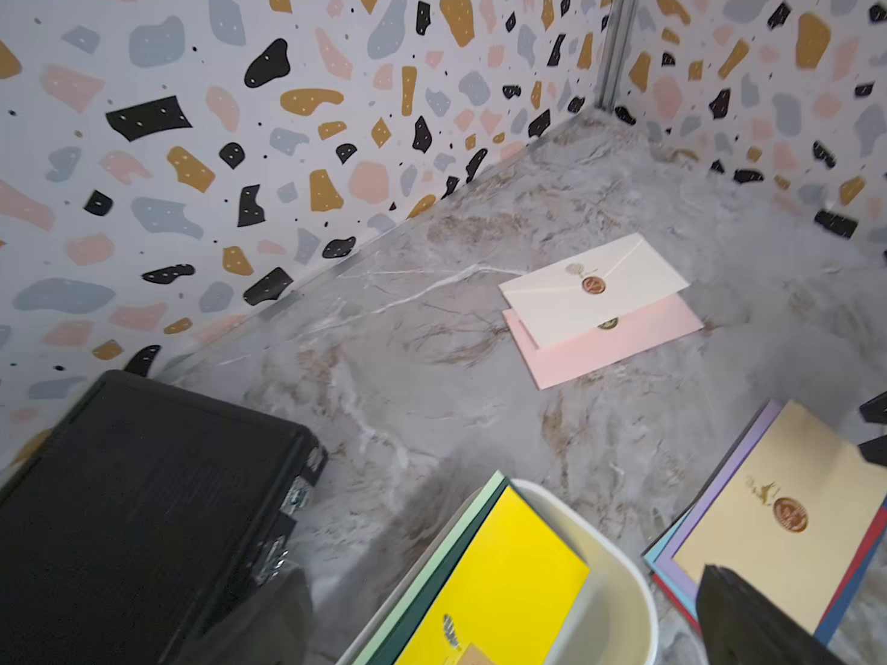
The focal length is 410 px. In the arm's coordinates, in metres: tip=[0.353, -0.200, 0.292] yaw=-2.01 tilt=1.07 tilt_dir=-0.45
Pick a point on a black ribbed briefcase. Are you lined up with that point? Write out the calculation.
Black ribbed briefcase: at (90, 519)
Where the gripper would land if it went straight down: (494, 635)
Offset right in the picture ≈ -0.300 m
Offset up in the picture ≈ 0.068 m
Picture right, in the arm's axes = (cos(yaw), sin(yaw)) = (cos(-2.01), sin(-2.01)) = (-0.425, -0.905)
Picture up, in the arm's axes = (-sin(yaw), cos(yaw)) = (0.905, -0.425)
Move = offset right × picture right + offset up × picture up = -0.300 × (-0.425, -0.905) + 0.068 × (0.905, -0.425) = (0.189, 0.243) m
Target = tip + move = (0.353, -0.200) + (0.189, 0.243) = (0.542, 0.043) m
Length of the move = √(0.189² + 0.243²) = 0.308 m
Lined up (within 0.02 m)? 0.308 ≥ 0.02, so no
